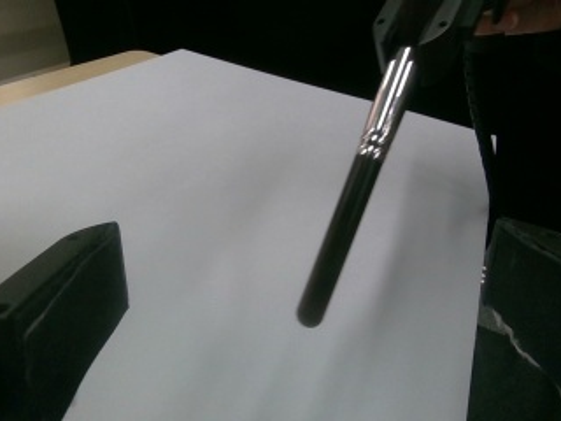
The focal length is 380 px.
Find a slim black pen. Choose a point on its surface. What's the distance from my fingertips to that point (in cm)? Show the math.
Where the fingertips would meet: pixel (298, 235), depth ≈ 11.4 cm
Slim black pen: pixel (388, 106), depth ≈ 14.9 cm
Forward = object depth - fingertip depth = 14.9 - 11.4 = 3.5 cm
Right of the fingertips ≈ 3.8 cm
Down from the fingertips ≈ -4.9 cm
Straight-line distance = √(forward² + right² + down²) = √(3.5² + 3.8² + (-4.9)²) = 7.1 cm
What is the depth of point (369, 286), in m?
0.262
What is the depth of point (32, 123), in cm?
38.8
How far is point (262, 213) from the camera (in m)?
0.314
